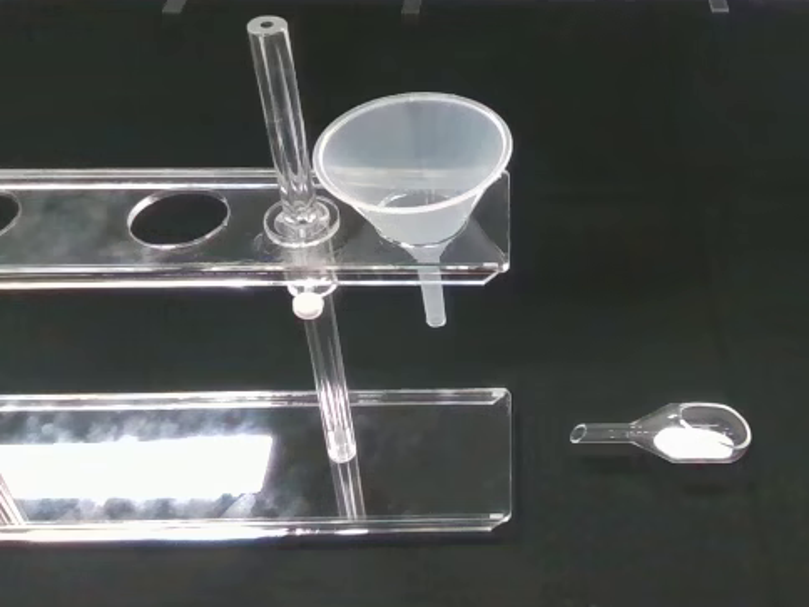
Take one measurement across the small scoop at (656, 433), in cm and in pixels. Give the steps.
True size: about 10.7 cm
Edges: (570, 433), (751, 433)
Size in the image = 751 - 570 = 181 px
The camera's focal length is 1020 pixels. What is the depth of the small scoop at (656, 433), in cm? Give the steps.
Distance = focal length * true size / size in the image = 1020 * 10.7 / 181 = 60.3 cm
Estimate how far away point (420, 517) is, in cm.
57.0
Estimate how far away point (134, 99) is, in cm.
88.9
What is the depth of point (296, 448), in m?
0.604
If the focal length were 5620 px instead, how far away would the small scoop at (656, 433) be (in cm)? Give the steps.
Distance = focal length * true size / size in the image = 5620 * 10.7 / 181 = 332.2 cm
